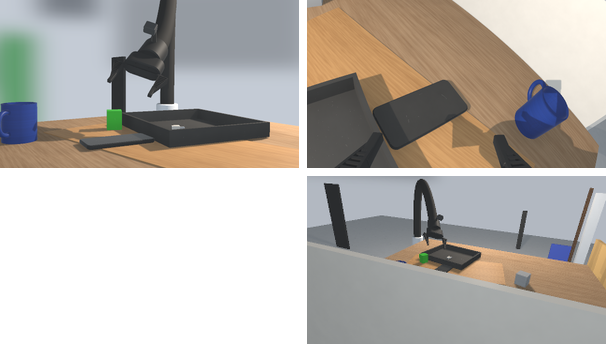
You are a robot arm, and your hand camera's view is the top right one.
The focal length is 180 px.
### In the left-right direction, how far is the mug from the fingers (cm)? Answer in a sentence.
Measured sideways from the fingers, the position of the mug is 15.9 cm right.

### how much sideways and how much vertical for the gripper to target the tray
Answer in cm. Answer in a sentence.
Aiming the tool tip at the tray without moving forward requires 15.5 cm left and 4.5 cm down.

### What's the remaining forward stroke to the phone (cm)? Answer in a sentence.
In the pointing direction, the distance still to close between the jaws and the phone is 11.4 cm.

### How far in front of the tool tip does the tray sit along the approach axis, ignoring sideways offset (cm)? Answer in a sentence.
The forward distance from the fingertips along the gripper's pointing direction to the tray is 3.5 cm.

